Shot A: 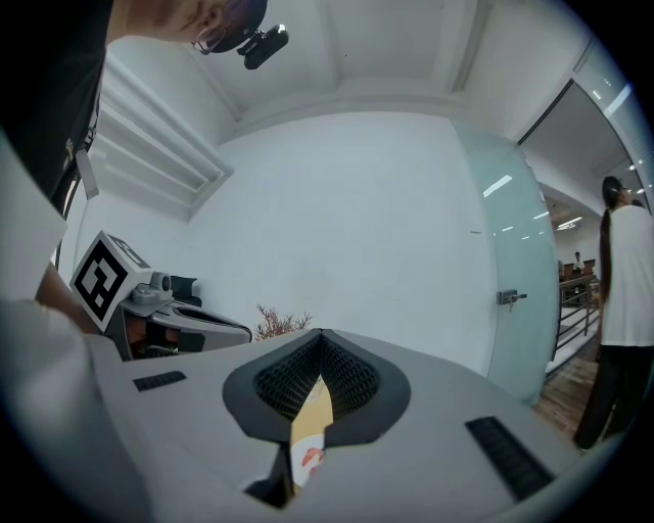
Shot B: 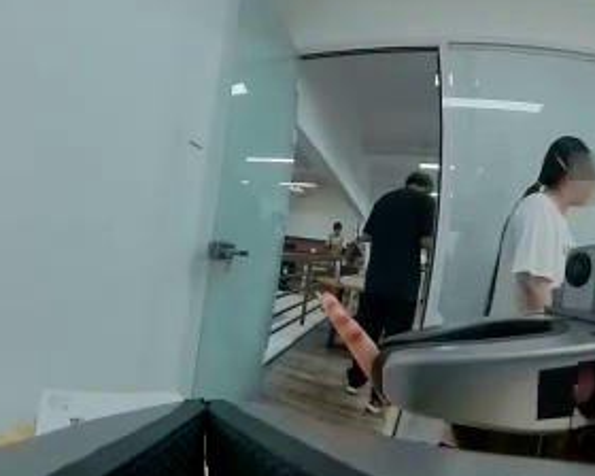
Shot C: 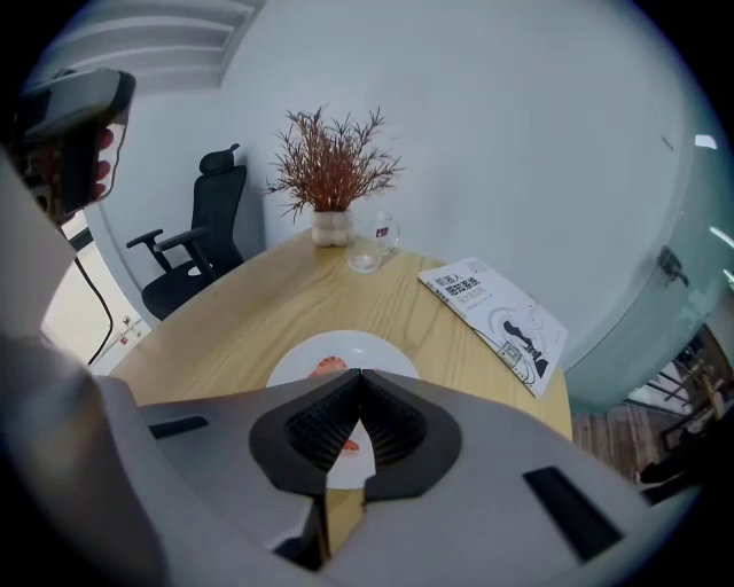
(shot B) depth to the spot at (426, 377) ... 12 centimeters
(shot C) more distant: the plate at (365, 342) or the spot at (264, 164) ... the spot at (264, 164)
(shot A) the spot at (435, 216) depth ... 78 centimeters
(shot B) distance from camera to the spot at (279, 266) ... 189 centimeters
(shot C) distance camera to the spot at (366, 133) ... 24 centimeters
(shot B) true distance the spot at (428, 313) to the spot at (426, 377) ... 178 centimeters
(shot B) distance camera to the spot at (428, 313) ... 173 centimeters
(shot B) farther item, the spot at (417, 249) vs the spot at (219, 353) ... the spot at (417, 249)
